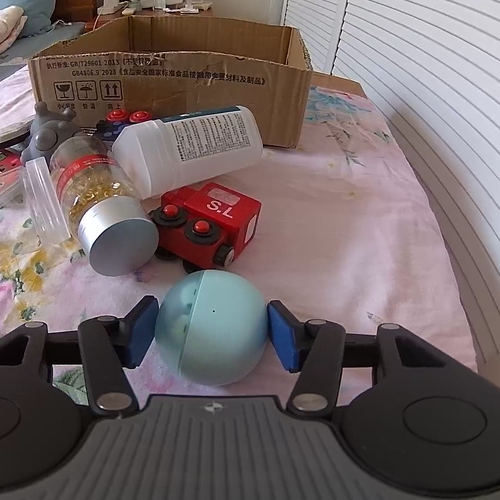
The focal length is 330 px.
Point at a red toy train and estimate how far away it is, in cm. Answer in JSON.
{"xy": [210, 221], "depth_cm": 17.5}
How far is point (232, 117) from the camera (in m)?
0.20
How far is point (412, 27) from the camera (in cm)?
40.5
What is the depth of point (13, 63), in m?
0.75
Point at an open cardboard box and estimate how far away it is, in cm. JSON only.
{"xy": [171, 79], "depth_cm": 24.7}
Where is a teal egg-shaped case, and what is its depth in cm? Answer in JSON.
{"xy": [210, 330], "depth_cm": 11.7}
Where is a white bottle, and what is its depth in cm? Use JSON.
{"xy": [188, 146], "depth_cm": 18.4}
